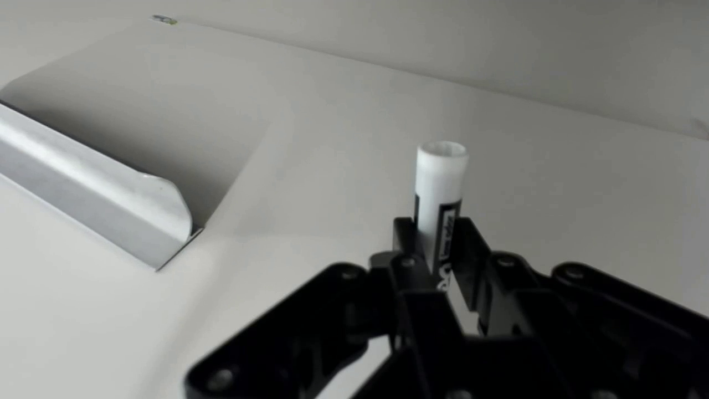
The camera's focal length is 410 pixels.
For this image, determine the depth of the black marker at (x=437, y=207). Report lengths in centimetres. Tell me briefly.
Somewhere near 14.9 cm.
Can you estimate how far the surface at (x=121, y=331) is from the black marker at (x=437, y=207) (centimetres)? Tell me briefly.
About 19.3 cm.
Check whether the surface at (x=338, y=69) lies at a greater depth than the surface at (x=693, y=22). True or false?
true
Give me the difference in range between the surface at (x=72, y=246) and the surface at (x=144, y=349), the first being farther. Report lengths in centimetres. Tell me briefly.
The surface at (x=72, y=246) is farther by 5.1 cm.
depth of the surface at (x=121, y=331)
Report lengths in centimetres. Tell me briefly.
It's roughly 22.7 cm from the lens.
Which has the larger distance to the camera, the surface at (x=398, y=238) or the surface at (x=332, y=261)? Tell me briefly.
The surface at (x=332, y=261).
